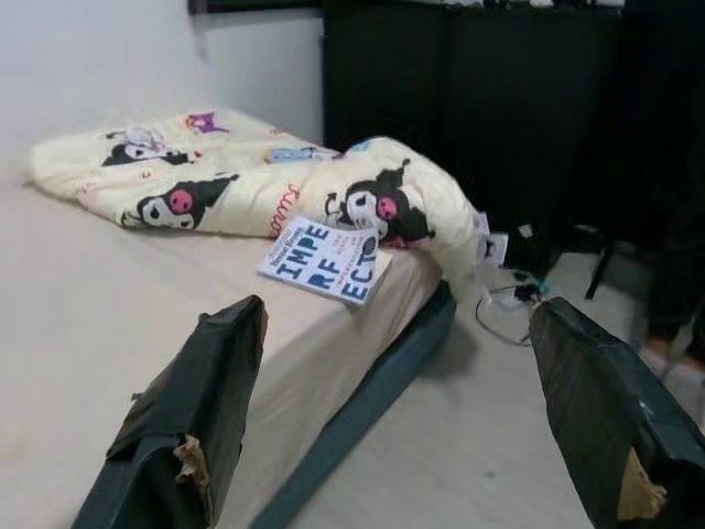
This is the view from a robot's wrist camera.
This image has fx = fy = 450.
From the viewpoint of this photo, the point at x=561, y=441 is 9 centimetres away.
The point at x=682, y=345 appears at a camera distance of 112 centimetres.
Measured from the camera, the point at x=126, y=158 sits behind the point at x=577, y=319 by 96 centimetres.
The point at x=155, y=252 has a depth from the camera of 81 centimetres.
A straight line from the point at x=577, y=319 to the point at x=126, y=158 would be 115 centimetres long.
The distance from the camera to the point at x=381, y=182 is 86 centimetres.
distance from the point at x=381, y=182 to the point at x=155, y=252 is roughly 44 centimetres
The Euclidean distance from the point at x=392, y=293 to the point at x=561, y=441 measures 73 centimetres.
